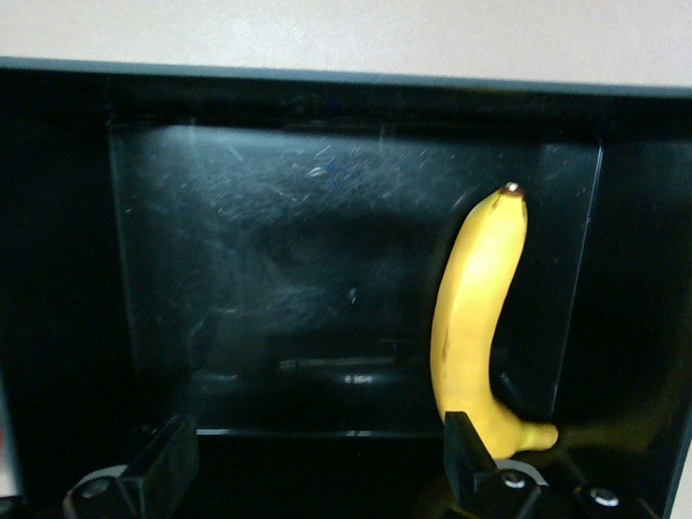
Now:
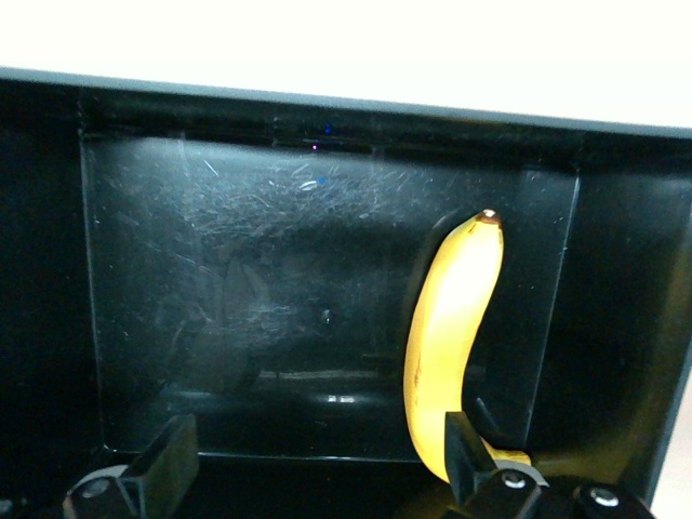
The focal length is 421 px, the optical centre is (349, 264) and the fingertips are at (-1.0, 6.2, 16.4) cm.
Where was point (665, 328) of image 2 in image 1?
out of view
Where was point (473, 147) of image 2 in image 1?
[494, 121]
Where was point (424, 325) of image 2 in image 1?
[449, 302]
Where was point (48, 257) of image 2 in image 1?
[81, 247]
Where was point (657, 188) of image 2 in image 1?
[685, 155]
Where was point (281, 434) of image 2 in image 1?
[309, 412]
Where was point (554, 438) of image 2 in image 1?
[581, 409]
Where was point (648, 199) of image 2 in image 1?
[675, 166]
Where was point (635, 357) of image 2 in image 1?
[664, 323]
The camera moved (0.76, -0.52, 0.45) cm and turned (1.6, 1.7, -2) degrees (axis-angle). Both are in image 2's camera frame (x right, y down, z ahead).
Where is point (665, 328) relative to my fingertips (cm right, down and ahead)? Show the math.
Match in image 1: out of view, so can't triangulate
Estimated depth ~ 19.9 cm
Right of the camera ~ 15.2 cm
Down from the camera ~ 3.1 cm
From the fingertips = (right, down, depth) - fingertips = (15.2, 3.1, 19.9) - (-1.0, 6.2, 16.4) = (16.2, -3.1, 3.5) cm
Between the fingers? no
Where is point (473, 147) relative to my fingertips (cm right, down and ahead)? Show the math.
Match in image 1: (494, 121)
Lens distortion: small
Without the rotation = (494, 121) rotated by (-1.6, -1.7, 2) degrees = (484, 140)
Parallax in x = 484 - 473 = 11 px
Pixels from centre = 484 - 349 = 135 px
Depth = (focal length * move right - pixels from centre * move ahead) / parallax = (421 * 0.76 - 135 * 0.45) / 11 = (319.96 - 60.75) / 11 = 259.21 / 11 = 23.6 cm
Right of the camera = (x - centre x) * depth / focal length = (473 - 349) * 23.6 / 421 = 7.0 cm
Down from the camera = (y - centre y) * depth / focal length = (147 - 264) * 23.6 / 421 = -6.6 cm
From the fingertips = (right, down, depth) - fingertips = (7.0, -6.6, 23.6) - (-1.0, 6.2, 16.4) = (8.0, -12.8, 7.2) cm
Between the fingers? no
